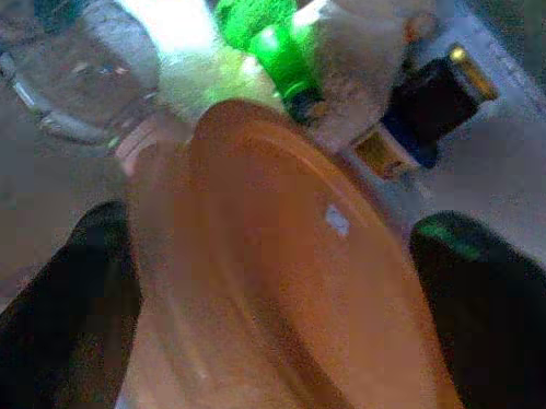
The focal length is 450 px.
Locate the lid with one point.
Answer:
[320,296]

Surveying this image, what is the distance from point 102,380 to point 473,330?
0.06 meters

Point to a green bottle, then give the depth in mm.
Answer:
(266, 13), 326 mm

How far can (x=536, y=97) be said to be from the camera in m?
0.42

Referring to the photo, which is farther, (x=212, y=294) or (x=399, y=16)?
(x=399, y=16)

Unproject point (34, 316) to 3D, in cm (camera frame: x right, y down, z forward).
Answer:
(-3.4, 1.6, 6.1)

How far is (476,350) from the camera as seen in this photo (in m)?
0.08

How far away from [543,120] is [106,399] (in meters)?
0.46

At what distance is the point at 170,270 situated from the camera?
8.2 centimetres

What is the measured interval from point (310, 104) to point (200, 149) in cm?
22.0

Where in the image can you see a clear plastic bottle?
(35, 24)

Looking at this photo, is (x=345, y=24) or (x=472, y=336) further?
(x=345, y=24)

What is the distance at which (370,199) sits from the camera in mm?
182

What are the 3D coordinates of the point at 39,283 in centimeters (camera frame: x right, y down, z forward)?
(-3.6, 1.2, 6.6)

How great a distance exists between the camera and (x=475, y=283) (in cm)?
7.8

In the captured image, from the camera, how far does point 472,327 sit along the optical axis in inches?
3.10

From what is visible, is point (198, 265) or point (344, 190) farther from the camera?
point (344, 190)

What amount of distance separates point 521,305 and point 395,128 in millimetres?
363

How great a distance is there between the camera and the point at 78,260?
7.2 cm

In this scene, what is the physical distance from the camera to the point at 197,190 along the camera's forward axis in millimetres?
95
